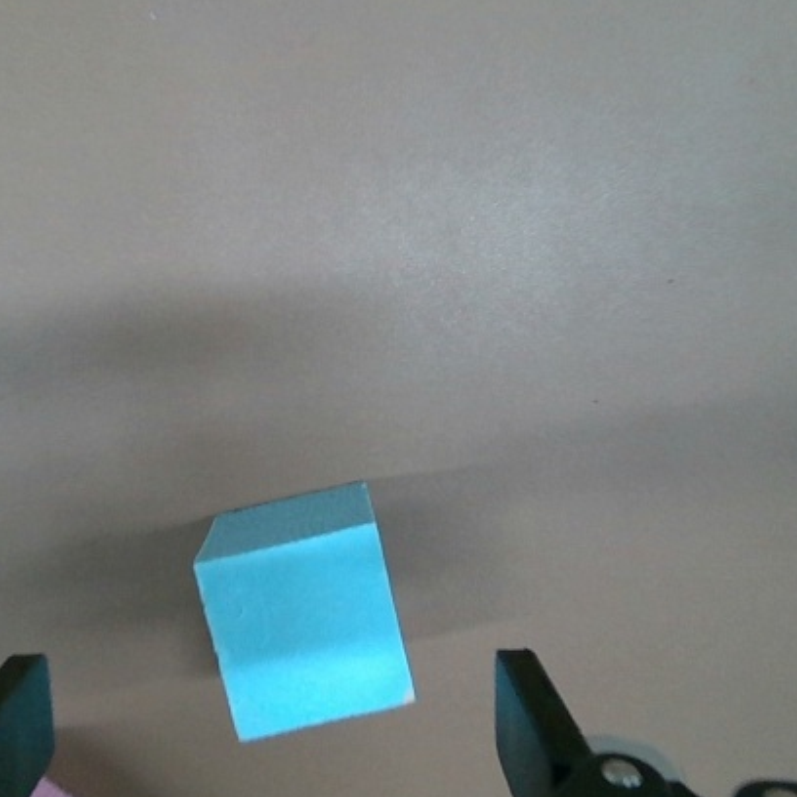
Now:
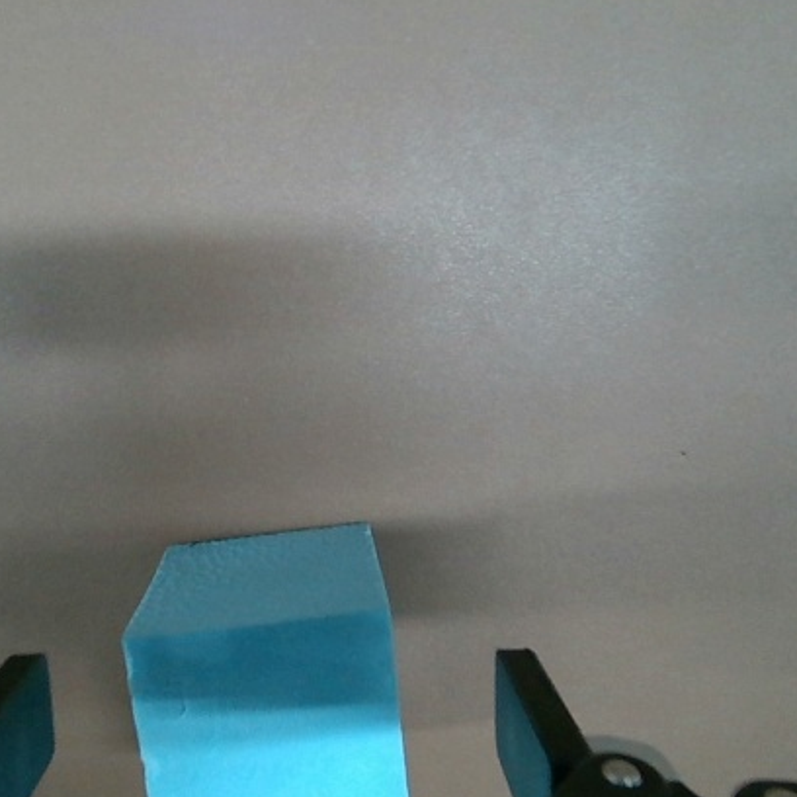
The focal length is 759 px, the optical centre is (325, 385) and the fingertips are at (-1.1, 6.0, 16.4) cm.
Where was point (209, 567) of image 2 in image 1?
[249, 521]
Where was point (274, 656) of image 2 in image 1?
[300, 566]
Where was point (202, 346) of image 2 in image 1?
[225, 362]
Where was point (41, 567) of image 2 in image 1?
[123, 541]
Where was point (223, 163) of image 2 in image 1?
[227, 228]
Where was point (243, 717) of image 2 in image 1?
[283, 612]
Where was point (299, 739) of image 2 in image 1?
[324, 626]
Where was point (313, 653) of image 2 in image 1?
[328, 561]
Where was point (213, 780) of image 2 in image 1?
[268, 661]
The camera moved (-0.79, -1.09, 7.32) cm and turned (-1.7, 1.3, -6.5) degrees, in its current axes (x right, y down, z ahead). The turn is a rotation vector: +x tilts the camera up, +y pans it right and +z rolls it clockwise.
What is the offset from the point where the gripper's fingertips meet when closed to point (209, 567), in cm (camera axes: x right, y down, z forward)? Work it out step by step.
Match in image 1: (249, 521)
Lens distortion: small
Without the rotation = (249, 521) rotated by (1.7, -1.3, 6.5) degrees = (218, 488)
Disparity in y = 488 - 567 = -79 px
Pixels from centre = 488 - 385 = 103 px
Depth = (focal length * move down - pixels from centre * move ahead) / disparity = (759 * (-1.09) - 103 * 7.32) / (-79) = (-827.31 - 753.96) / (-79) = -1581.27 / (-79) = 20.0 cm
Right of the camera = (x - centre x) * depth / focal length = (209 - 325) * 20.0 / 759 = -3.1 cm
Down from the camera = (y - centre y) * depth / focal length = (567 - 385) * 20.0 / 759 = 4.8 cm
Offset = (right, down, depth) - fingertips = (-3.1, 4.8, 20.0) - (-1.1, 6.0, 16.4) = (-2.0, -1.2, 3.6) cm
Between the fingers? no
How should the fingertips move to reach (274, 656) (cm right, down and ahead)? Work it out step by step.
Match in image 1: (300, 566)
Lens distortion: small
Without the rotation = (300, 566) rotated by (1.7, -1.3, 6.5) degrees = (264, 538)
Disparity in y = 538 - 656 = -118 px
Pixels from centre = 538 - 385 = 153 px
Depth = (focal length * move down - pixels from centre * move ahead) / disparity = (759 * (-1.09) - 153 * 7.32) / (-118) = (-827.31 - 1119.96) / (-118) = -1947.27 / (-118) = 16.5 cm
Right of the camera = (x - centre x) * depth / focal length = (274 - 325) * 16.5 / 759 = -1.1 cm
Down from the camera = (y - centre y) * depth / focal length = (656 - 385) * 16.5 / 759 = 5.9 cm
Offset = (right, down, depth) - fingertips = (-1.1, 5.9, 16.5) - (-1.1, 6.0, 16.4) = (0.0, -0.1, 0.1) cm
Between the fingers? yes
